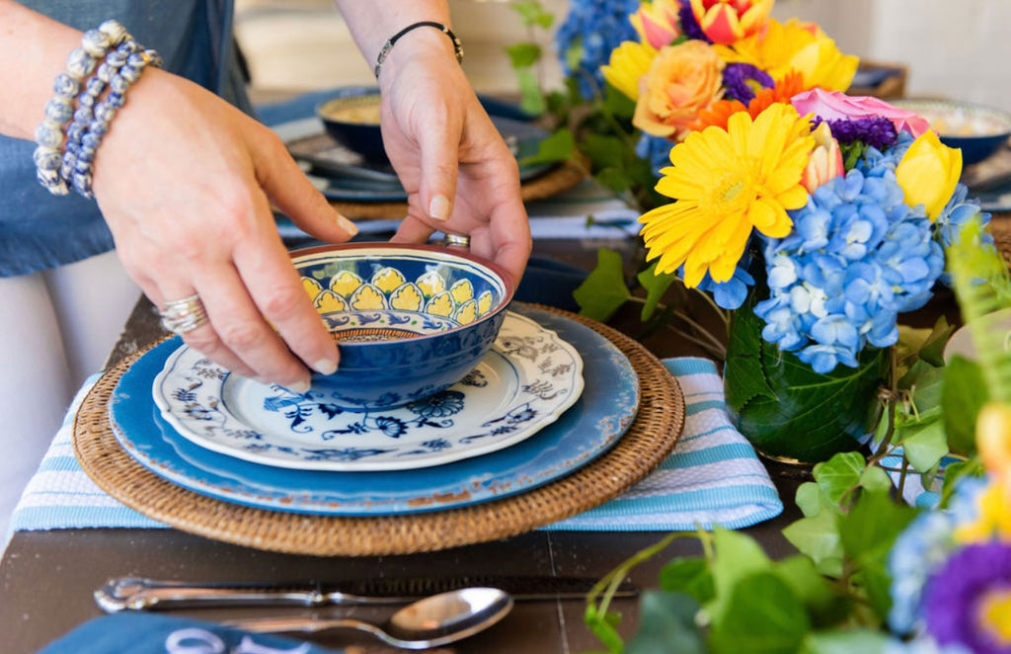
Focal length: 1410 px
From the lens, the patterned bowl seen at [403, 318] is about 835 millimetres away.
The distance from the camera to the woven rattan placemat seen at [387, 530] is 646 millimetres.
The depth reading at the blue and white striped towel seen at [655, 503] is 715 millimetres.
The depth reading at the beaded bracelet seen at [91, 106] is 679 millimetres.
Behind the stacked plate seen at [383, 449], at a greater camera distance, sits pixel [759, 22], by 224 millimetres.
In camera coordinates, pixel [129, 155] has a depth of 674 millimetres.
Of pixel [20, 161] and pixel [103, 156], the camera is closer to pixel [103, 156].
